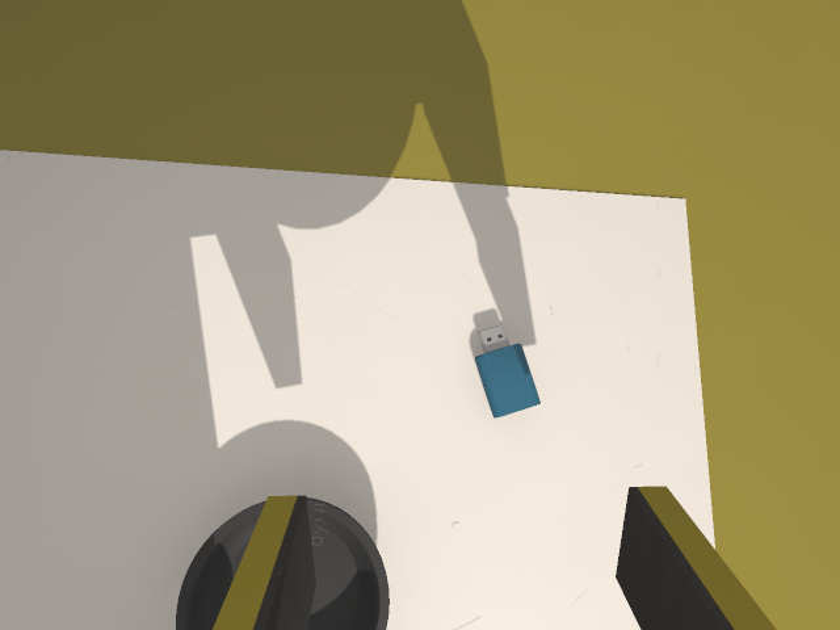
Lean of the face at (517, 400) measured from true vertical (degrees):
90
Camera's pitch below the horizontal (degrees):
78
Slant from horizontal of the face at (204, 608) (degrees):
59
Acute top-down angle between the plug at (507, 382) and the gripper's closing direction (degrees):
74
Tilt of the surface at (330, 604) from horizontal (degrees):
0
